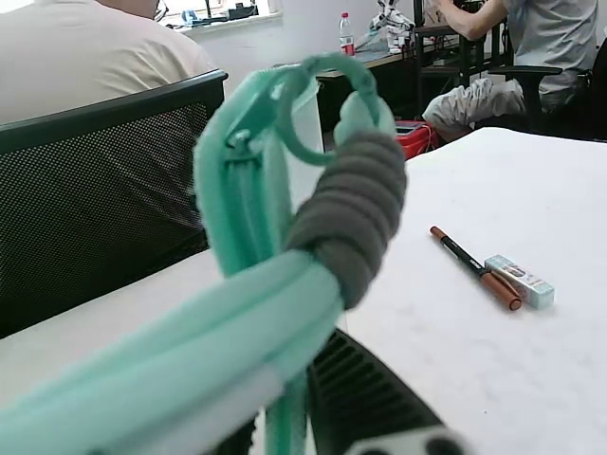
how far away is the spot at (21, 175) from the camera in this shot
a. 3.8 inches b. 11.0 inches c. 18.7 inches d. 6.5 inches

c

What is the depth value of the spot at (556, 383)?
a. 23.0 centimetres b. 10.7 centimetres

a

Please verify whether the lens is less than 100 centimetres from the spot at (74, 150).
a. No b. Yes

b

